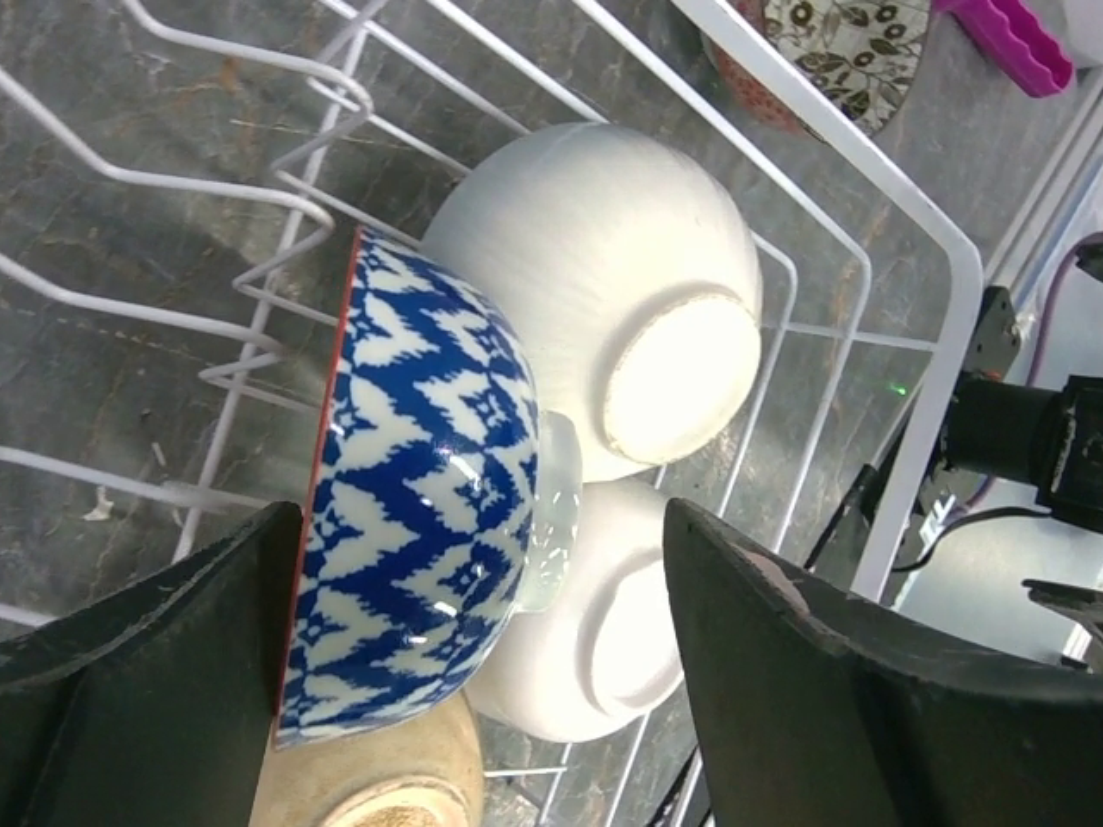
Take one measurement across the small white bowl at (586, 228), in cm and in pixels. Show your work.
Actual span ~ 10.2 cm
Opposite edges: (517, 140), (721, 428)
Span in the image = sqrt((721 - 517)**2 + (428 - 140)**2) = 353 px
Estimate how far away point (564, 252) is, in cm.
19.2
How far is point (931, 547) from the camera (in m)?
0.537
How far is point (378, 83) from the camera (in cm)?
24.3
